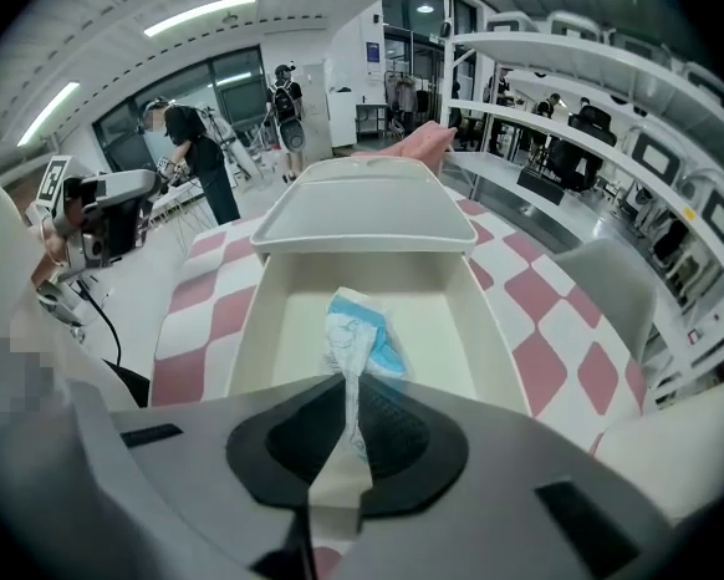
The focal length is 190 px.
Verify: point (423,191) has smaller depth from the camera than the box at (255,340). Nope.
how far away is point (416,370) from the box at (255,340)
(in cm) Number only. 12.8
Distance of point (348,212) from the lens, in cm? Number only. 17.8
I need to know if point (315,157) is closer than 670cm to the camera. Yep.
